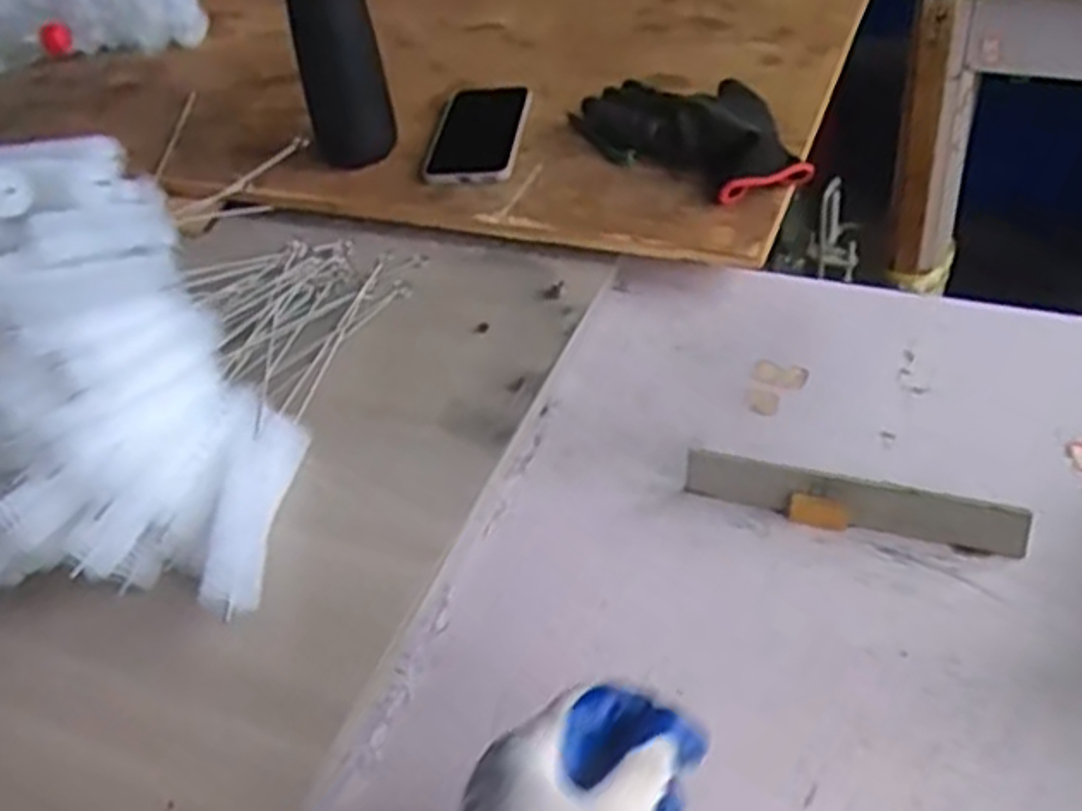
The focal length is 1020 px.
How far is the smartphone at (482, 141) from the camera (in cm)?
93.3
